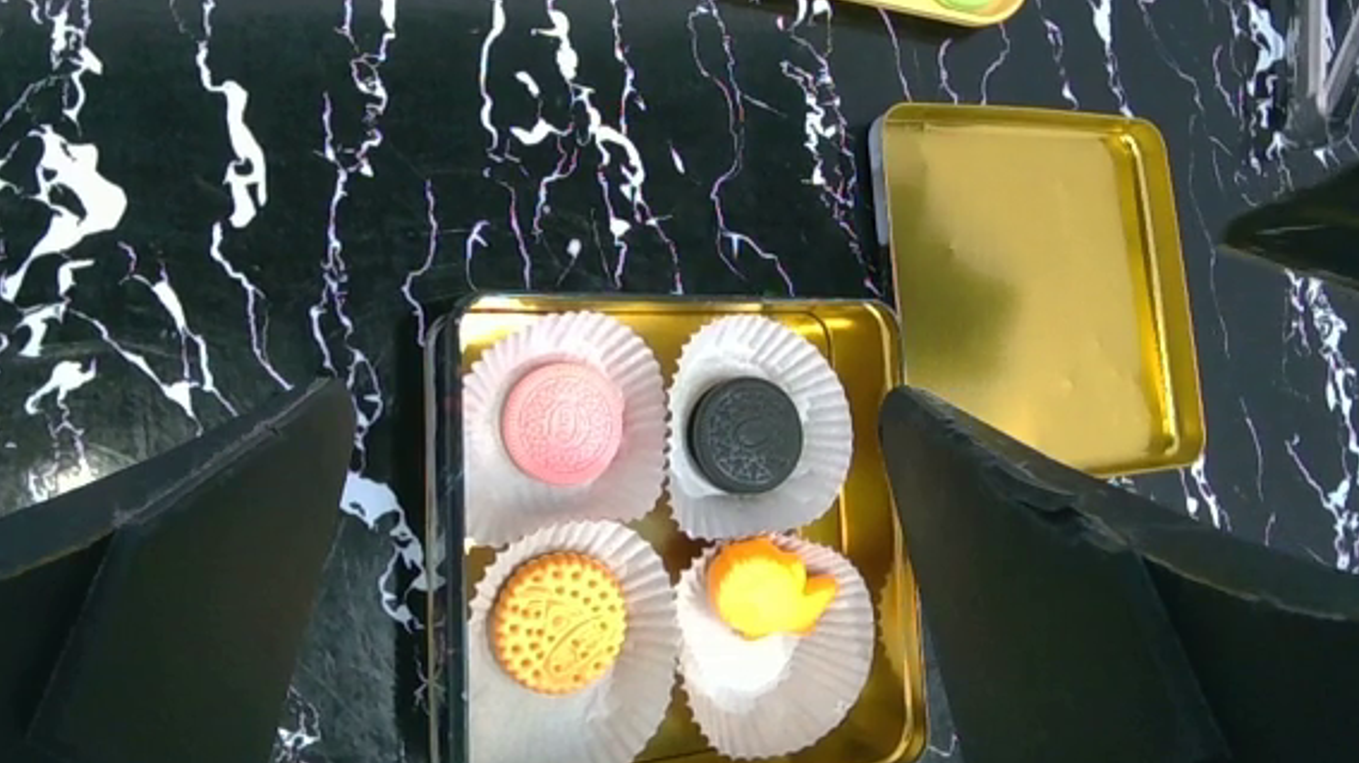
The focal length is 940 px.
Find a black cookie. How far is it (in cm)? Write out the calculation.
Location: (745, 422)
Edge pixels: (745, 379), (745, 493)
Apparent size = 493 - 379 = 114 px
Actual size ≈ 4.4 cm
Depth = focal length · actual size / apparent size = 940 · 4.4 / 114 = 36.3 cm
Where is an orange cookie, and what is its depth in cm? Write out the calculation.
Location: (558, 618)
Edge pixels: (558, 553), (558, 692)
Apparent size = 692 - 553 = 139 px
Actual size ≈ 4.9 cm
Depth = focal length · actual size / apparent size = 940 · 4.9 / 139 = 33.1 cm
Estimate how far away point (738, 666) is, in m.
0.357
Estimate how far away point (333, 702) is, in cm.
31.6
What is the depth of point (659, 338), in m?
0.355
